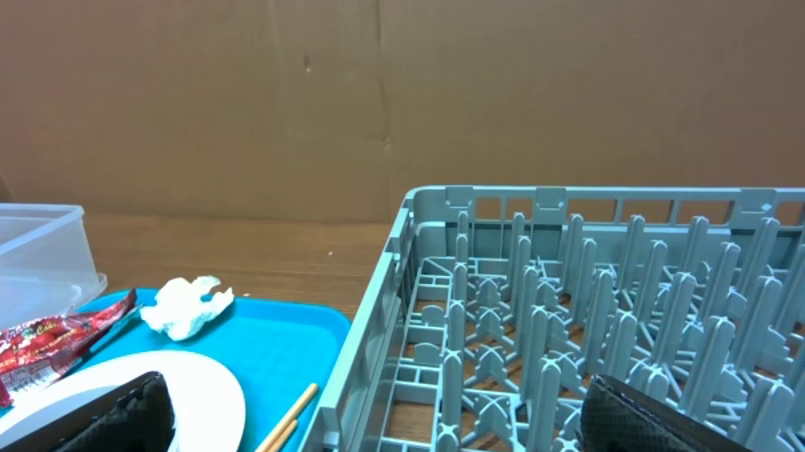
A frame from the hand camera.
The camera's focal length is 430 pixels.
Going straight to the white tissue from the red wrapper, does the wrist move toward the image's left or right side?

Right

Moving the center of a region of interest from the white tissue over to the red wrapper, is the horizontal move to the right or left?

Left

After a quarter turn to the right, which edge would the plate @ (205, 391) be closer to, the top or bottom?

Top

